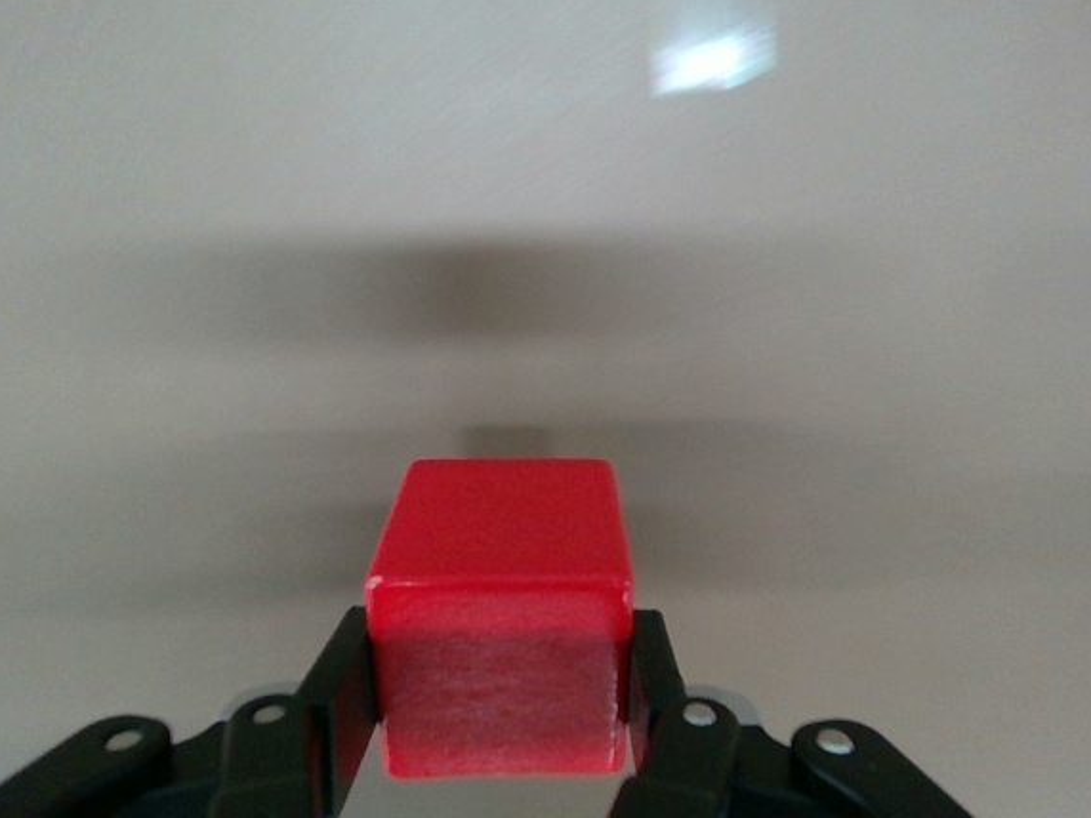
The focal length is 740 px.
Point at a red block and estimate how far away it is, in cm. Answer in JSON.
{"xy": [498, 584], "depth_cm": 14.0}
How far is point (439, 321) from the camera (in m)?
0.21
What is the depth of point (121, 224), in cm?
20.2
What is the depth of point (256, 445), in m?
0.22
